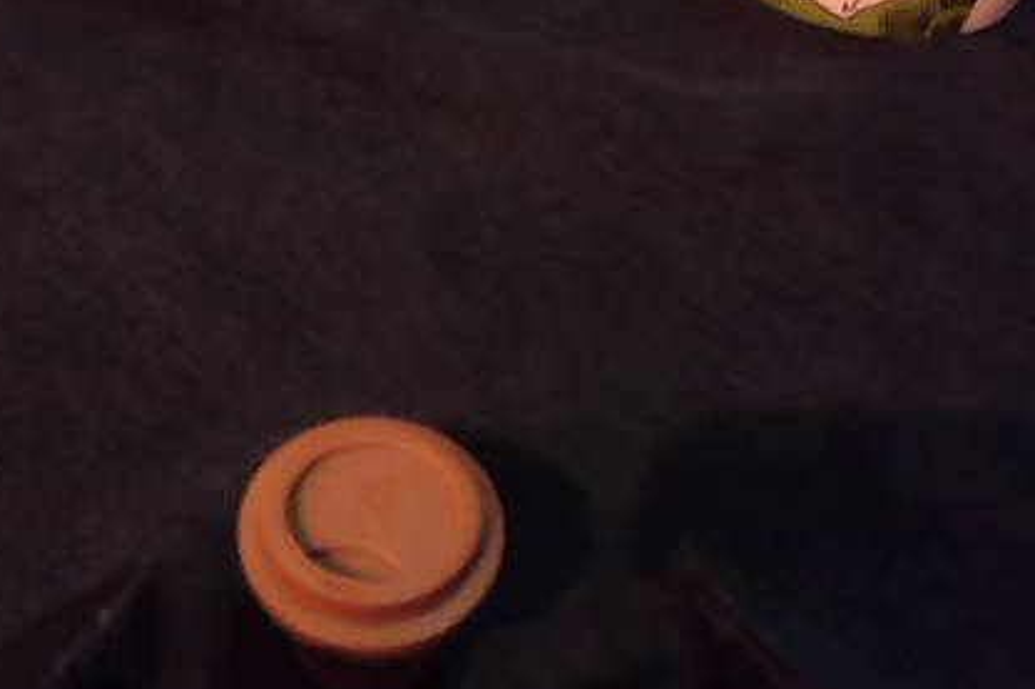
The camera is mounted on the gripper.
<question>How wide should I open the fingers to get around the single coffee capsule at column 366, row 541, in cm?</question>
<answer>2.9 cm</answer>
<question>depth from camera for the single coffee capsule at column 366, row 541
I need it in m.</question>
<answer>0.120 m</answer>
